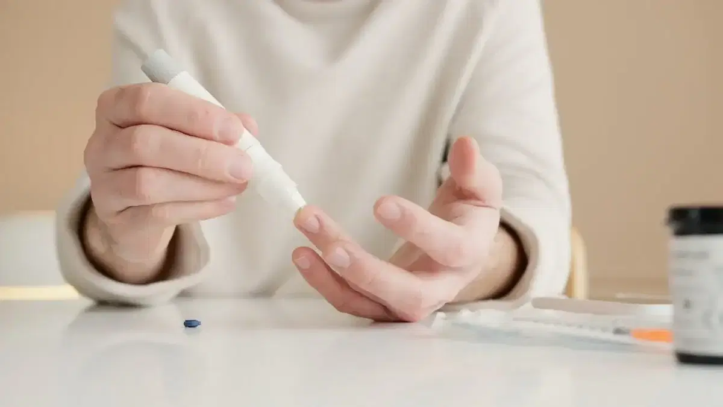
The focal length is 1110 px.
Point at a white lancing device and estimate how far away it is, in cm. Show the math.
Position in the image: (248, 143)
Edges: (152, 53), (300, 207)
Span in pixels = √((300 - 152)² + (207 - 53)²) = 214 px
Actual span ≈ 10.0 cm
Distance = focal length · actual span / span in pixels = 1110 · 10.0 / 214 = 51.9 cm
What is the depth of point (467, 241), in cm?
51.3
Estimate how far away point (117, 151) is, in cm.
51.3
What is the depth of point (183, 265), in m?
0.64
